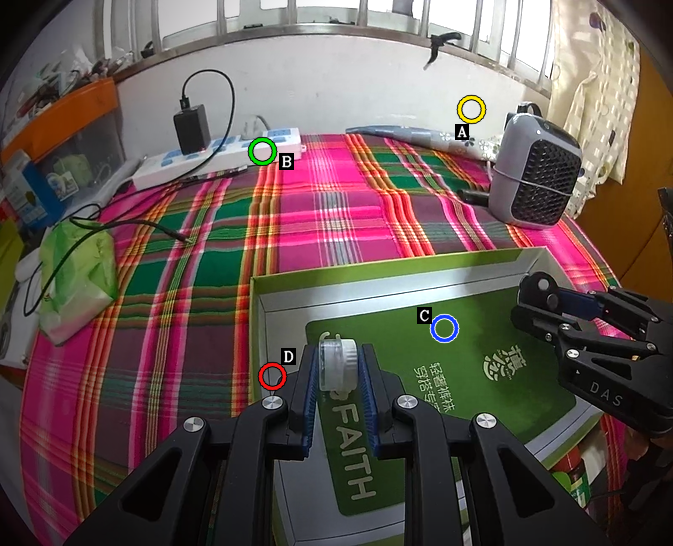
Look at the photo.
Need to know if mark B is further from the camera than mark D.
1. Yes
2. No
1
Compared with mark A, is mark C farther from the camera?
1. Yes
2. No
2
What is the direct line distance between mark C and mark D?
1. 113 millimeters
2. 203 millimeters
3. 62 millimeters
1
